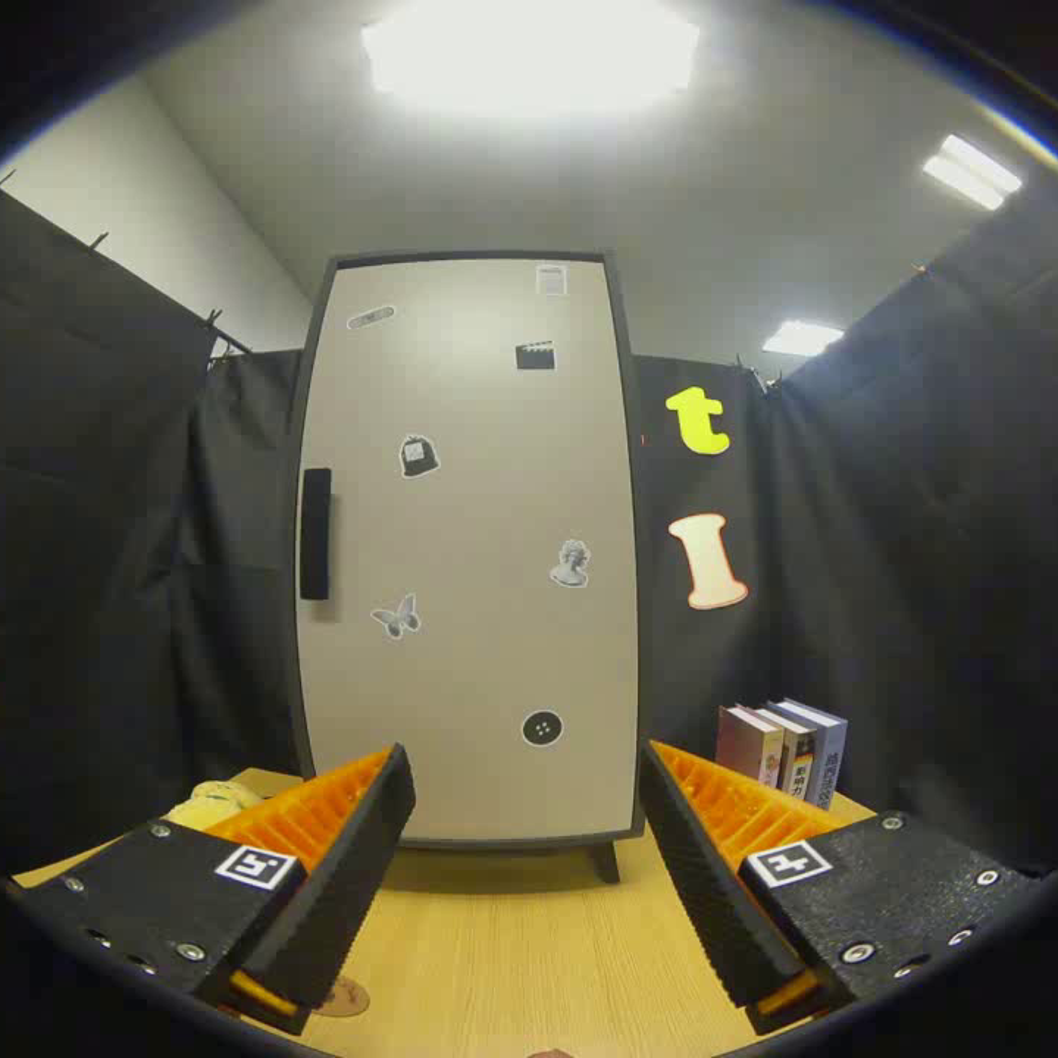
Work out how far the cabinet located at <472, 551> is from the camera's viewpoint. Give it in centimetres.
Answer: 46.9 cm, roughly.
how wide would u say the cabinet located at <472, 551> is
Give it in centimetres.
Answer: Close to 35.0 cm.
